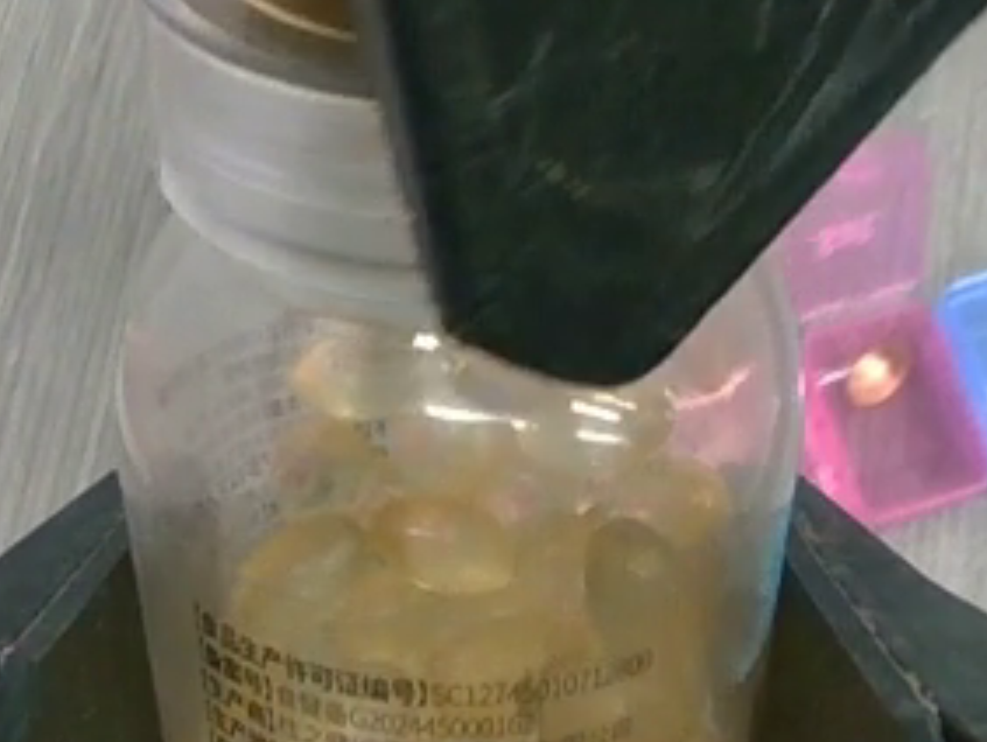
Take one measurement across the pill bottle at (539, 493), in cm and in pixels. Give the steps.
Physical size ≈ 4.7 cm
Opposite edges: (121, 472), (789, 507)
Size in pixels = √((789 − 121)² + (507 − 472)²) = 669 px
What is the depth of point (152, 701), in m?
0.121
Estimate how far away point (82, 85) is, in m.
0.349
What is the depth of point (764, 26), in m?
0.068
